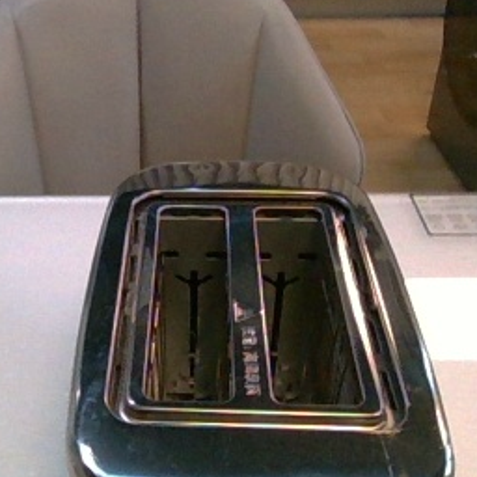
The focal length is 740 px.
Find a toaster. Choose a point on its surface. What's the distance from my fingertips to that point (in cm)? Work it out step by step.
Where the fingertips would meet: pixel (202, 374), depth: about 10.0 cm
Toaster: pixel (261, 455), depth: about 27.6 cm
Ahead = object depth - fingertip depth = 27.6 - 10.0 = 17.6 cm
Right of the fingertips: about 3.6 cm
Down from the fingertips: about 7.0 cm
Total distance = sqrt(ahead^2 + right^2 + down^2) = sqrt(17.6^2 + 3.6^2 + 7.0^2) = 19.3 cm
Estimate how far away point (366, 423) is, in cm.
28.9
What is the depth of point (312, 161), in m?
0.856
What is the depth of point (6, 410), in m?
0.553
